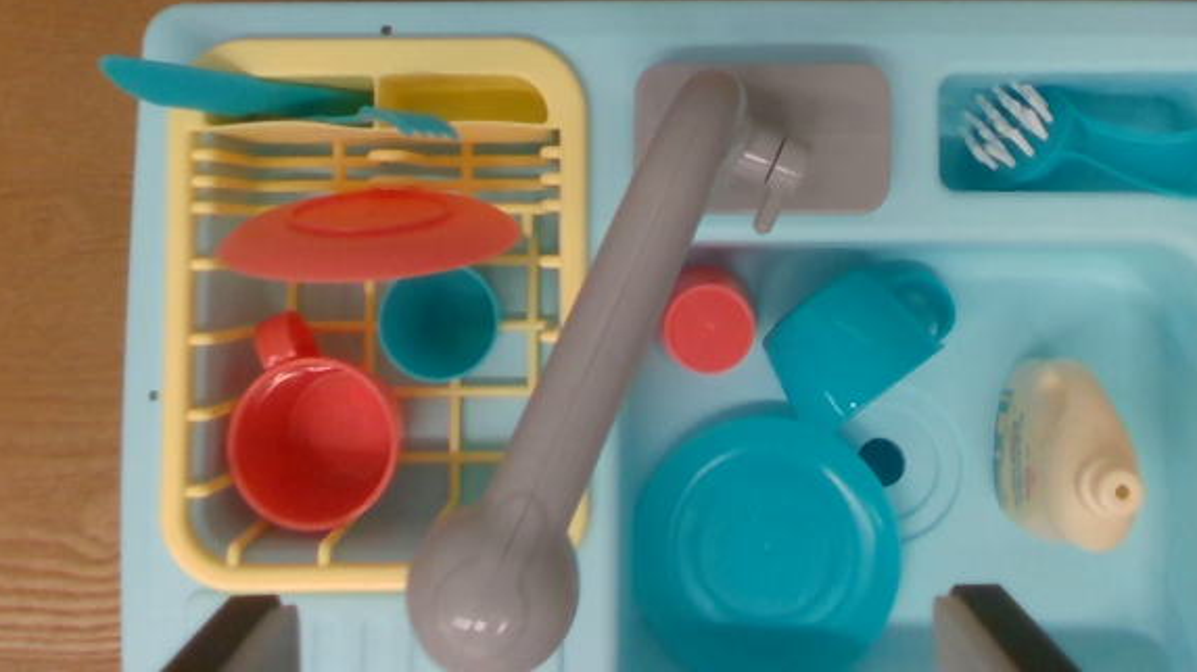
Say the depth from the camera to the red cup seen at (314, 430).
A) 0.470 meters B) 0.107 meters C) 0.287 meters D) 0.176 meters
A)
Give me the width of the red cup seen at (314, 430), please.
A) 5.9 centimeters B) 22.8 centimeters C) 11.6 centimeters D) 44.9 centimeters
A)
